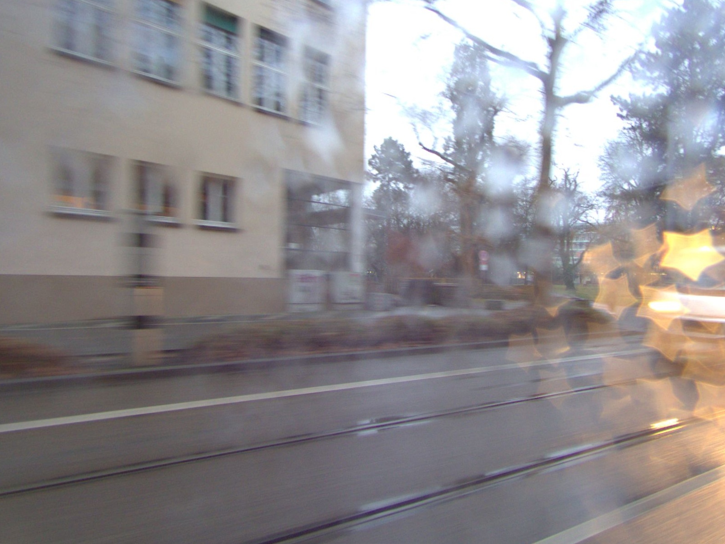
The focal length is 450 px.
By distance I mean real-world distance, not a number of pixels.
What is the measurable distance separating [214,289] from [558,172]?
33.4ft

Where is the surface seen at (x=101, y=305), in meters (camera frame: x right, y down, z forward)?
(-6.69, 0.83, 11.90)

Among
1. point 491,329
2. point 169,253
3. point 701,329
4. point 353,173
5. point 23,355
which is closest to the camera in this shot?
point 23,355

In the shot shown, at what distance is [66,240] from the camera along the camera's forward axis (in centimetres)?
1141

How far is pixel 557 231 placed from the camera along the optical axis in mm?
11384

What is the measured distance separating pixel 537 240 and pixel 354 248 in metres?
7.56

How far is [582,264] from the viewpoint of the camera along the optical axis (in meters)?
19.3

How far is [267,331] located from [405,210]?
45037 mm

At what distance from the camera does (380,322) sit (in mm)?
9026

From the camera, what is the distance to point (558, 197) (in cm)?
1116

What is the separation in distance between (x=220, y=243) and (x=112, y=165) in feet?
11.1

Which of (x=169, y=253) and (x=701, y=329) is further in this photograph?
(x=169, y=253)

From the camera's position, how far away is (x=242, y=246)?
563 inches

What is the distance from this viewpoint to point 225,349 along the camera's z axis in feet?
24.4

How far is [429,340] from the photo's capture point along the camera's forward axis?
9161 millimetres

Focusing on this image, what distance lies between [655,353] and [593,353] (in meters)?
1.02

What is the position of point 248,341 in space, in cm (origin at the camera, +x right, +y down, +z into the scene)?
(-194, 115, 780)

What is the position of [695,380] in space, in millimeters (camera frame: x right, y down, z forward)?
(5680, 1779, 7351)

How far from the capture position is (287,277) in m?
15.2

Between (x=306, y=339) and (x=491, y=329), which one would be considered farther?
(x=491, y=329)

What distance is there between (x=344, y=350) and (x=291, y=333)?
1010 millimetres

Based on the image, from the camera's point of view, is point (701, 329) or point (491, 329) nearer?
point (701, 329)

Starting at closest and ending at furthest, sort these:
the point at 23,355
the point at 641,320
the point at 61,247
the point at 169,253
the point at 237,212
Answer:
the point at 23,355 < the point at 641,320 < the point at 61,247 < the point at 169,253 < the point at 237,212
